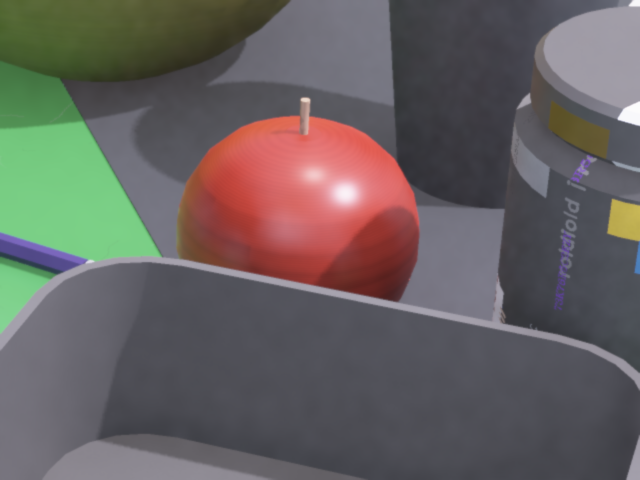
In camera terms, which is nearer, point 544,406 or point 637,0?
point 544,406

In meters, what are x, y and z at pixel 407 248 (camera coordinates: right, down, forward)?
(0.024, 0.002, 0.579)

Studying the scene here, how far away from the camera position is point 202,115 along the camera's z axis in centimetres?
72.8

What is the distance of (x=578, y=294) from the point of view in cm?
51.6

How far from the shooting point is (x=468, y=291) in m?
0.63

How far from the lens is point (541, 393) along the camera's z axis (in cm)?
51.5

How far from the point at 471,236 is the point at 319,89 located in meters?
0.11

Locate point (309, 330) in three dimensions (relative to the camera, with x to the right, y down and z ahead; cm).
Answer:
(-0.3, 2.3, 52.6)

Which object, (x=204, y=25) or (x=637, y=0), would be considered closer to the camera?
(x=204, y=25)

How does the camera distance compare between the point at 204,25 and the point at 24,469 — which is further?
the point at 204,25

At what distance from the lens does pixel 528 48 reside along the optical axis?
645mm

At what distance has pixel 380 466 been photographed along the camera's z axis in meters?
0.54

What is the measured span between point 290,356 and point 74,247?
0.14 meters

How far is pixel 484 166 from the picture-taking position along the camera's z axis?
0.67 meters

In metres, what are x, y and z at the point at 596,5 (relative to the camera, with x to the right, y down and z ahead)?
(0.085, -0.072, 0.648)

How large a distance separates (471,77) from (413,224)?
0.09 m

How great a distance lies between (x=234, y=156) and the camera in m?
0.57

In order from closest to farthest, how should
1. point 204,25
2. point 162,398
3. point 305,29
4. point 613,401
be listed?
point 613,401
point 162,398
point 204,25
point 305,29

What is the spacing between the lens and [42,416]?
0.53m

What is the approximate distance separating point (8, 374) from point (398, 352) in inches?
3.78

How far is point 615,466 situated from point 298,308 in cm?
8.7

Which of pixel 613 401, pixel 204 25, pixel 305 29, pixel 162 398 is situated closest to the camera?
pixel 613 401

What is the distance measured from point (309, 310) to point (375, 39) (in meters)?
0.28
